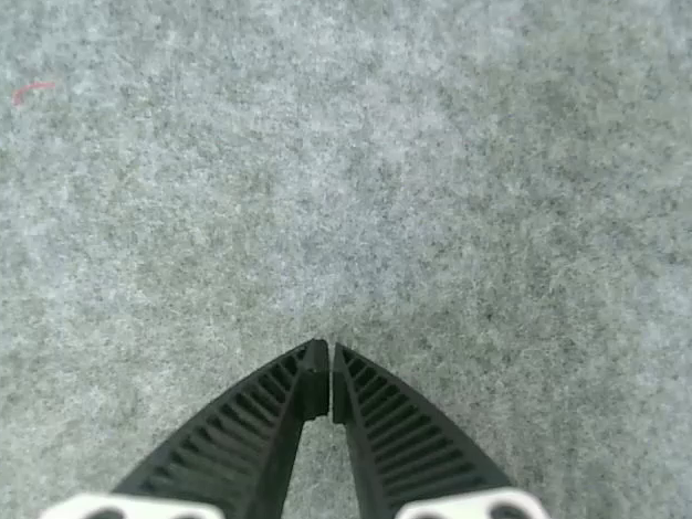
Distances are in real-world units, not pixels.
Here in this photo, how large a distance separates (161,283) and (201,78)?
6.5cm

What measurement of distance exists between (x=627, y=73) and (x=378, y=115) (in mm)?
81

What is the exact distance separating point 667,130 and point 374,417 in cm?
13.5

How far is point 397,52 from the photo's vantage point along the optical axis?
0.161m

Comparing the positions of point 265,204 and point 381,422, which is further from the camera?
point 265,204

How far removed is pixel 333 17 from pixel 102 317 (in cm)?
11.8

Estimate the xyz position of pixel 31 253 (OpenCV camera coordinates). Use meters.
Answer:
(-0.094, -0.002, 0.152)

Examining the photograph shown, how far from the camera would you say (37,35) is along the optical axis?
0.522 feet

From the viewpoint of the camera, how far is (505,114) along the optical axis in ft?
0.521

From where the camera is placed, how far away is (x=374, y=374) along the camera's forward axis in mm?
116

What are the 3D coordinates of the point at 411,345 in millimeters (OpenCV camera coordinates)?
(20, 26, 153)

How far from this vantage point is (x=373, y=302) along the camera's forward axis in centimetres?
15.4

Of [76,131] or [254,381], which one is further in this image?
[76,131]

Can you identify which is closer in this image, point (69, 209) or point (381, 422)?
point (381, 422)

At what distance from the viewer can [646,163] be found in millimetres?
157

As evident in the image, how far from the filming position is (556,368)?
0.495ft

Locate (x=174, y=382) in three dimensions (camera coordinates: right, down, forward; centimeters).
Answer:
(-5.1, 3.7, 15.0)

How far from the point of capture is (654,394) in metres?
0.149

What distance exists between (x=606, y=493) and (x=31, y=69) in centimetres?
21.8

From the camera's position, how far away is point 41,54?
0.520ft
